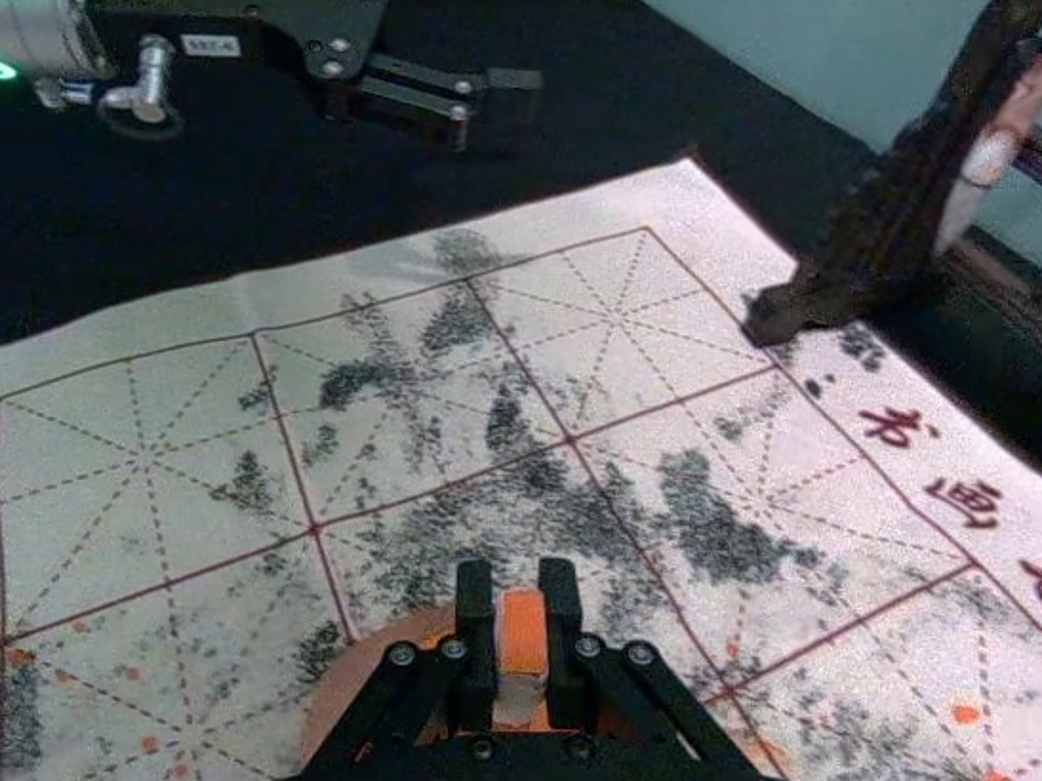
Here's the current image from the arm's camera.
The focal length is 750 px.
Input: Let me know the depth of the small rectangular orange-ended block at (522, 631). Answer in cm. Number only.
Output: 14.9
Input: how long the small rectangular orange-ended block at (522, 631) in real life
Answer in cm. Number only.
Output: 1.7
